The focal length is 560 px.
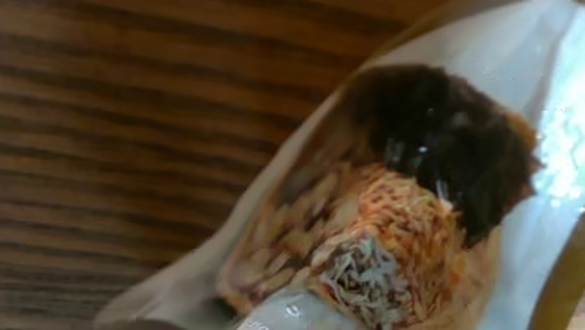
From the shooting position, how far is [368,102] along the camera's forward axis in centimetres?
7.6

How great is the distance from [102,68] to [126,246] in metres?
0.027

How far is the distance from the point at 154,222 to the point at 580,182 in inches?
2.54

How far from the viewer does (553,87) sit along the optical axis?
76mm

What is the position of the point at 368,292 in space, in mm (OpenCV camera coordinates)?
(10, 17, 74)

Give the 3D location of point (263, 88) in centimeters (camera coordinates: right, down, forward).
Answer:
(-0.4, -1.0, 8.0)

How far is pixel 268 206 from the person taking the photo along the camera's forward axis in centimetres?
8.1

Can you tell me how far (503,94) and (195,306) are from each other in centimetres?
5.8

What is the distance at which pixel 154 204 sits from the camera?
86 millimetres

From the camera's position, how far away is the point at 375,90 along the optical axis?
0.076m

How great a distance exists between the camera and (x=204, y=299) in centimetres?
9.1

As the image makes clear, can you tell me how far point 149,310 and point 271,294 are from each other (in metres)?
0.025

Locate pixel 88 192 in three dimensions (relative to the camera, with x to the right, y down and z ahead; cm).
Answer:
(-2.9, 0.4, 8.6)

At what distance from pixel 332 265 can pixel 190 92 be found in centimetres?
3.1

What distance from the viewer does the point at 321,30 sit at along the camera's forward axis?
7.7cm

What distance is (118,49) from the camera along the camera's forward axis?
0.078 m

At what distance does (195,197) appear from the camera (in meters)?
0.086
